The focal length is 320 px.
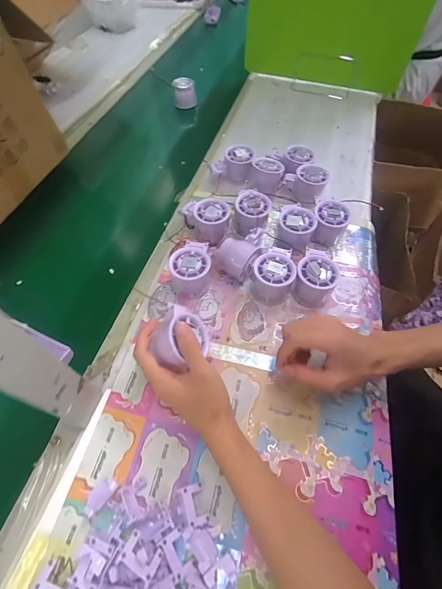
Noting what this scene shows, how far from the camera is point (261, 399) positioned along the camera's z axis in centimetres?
41.2

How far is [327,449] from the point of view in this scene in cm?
38.7

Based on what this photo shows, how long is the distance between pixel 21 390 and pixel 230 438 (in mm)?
198

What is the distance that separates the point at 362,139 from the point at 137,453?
71.4 cm

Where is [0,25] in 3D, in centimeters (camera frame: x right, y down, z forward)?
(-34.2, -41.8, 45.4)

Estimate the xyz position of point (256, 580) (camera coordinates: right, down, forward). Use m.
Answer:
(0.033, 0.267, 0.331)

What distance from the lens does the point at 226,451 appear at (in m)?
0.338

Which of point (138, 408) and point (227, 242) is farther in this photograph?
point (227, 242)

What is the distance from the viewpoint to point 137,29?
3.308 feet

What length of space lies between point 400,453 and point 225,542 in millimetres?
297

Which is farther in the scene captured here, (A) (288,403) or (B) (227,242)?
(B) (227,242)

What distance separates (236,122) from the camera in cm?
76.5

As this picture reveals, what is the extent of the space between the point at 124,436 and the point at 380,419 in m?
0.307

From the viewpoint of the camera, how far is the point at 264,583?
330 millimetres

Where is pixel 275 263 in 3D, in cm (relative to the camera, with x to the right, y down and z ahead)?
(7.6, -4.6, 45.0)

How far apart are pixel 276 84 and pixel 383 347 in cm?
74.1

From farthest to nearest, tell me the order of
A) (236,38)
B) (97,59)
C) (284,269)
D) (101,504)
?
(236,38) → (97,59) → (284,269) → (101,504)

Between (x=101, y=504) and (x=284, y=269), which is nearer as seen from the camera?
(x=101, y=504)

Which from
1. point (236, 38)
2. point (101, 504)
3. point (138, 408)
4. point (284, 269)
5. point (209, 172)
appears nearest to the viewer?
point (101, 504)

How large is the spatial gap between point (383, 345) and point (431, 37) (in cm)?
104.8

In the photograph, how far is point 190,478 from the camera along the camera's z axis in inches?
14.51

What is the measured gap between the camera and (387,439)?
0.408 meters

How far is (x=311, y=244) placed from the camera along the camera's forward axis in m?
0.539
